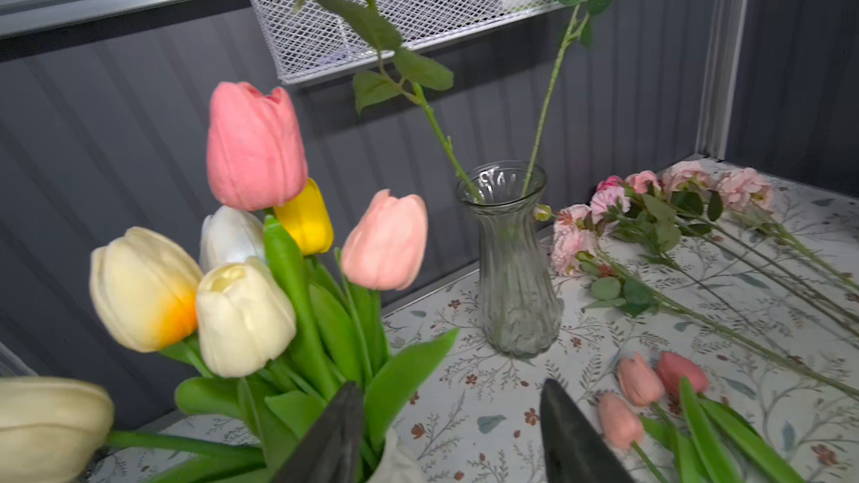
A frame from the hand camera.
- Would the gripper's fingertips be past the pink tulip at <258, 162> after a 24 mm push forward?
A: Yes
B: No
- B
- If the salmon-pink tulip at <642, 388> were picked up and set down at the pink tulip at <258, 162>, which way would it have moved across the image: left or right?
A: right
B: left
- B
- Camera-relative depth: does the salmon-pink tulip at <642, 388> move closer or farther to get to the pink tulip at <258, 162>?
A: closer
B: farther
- A
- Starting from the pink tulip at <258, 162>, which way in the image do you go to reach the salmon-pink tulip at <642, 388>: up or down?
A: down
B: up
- A
